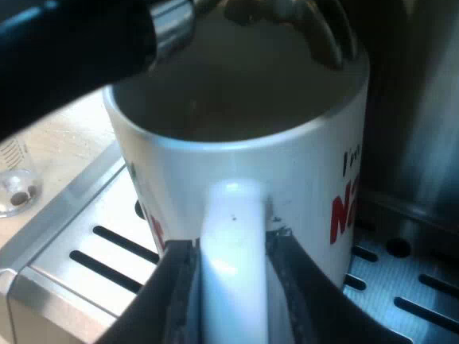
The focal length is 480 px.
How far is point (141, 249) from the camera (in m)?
0.217
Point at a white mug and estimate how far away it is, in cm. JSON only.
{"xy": [231, 169], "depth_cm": 13.6}
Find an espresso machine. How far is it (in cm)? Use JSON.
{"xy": [67, 278], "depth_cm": 20.8}
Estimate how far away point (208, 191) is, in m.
0.138
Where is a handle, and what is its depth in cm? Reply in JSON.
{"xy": [233, 232], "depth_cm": 11.4}
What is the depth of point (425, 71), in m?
0.185
